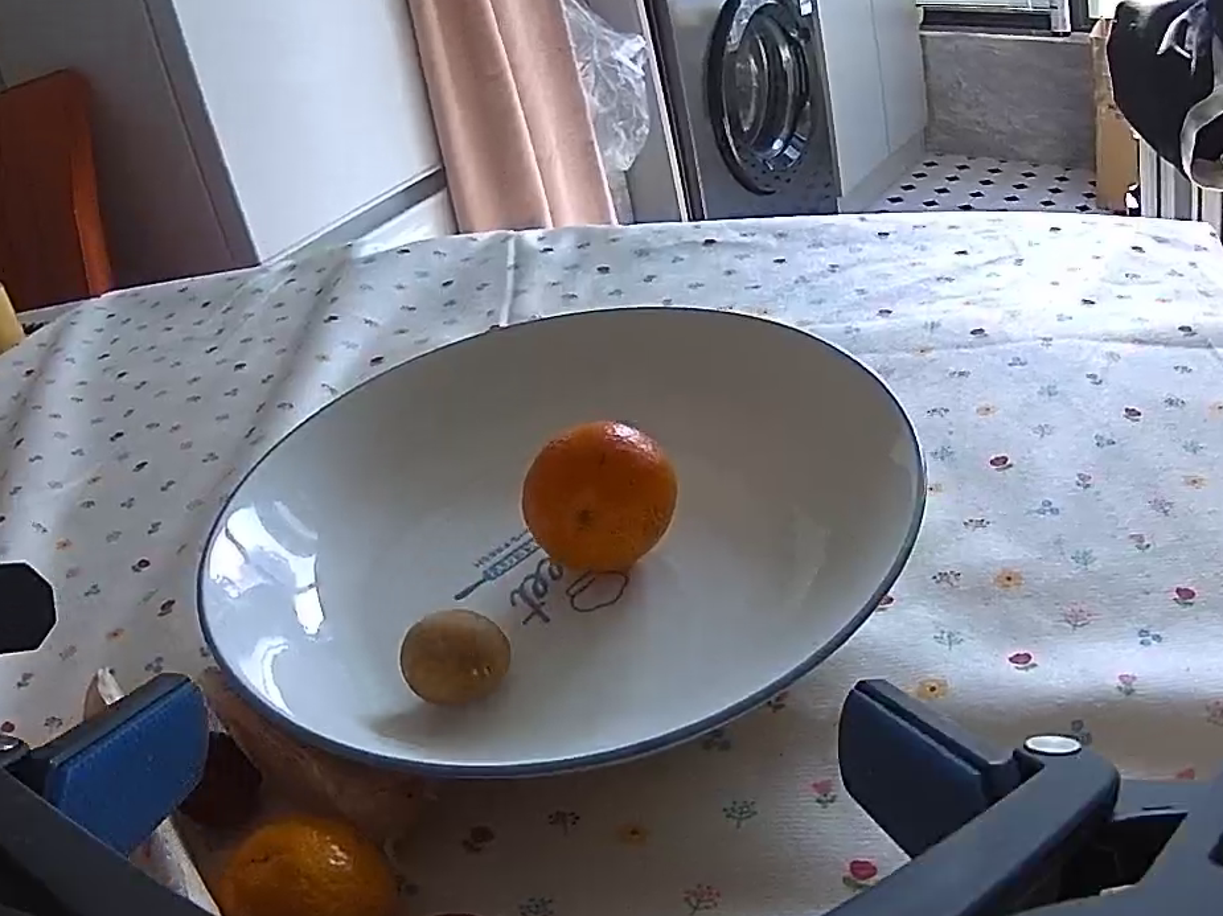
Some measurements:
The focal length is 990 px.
- If the camera were level and pointing due north, would the plate near column 382, row 513 be toward the west or east?
= west
- Between the plate near column 382, row 513 and the image centre, which has the larger pixel x-coordinate, the object or the centre?
= the centre
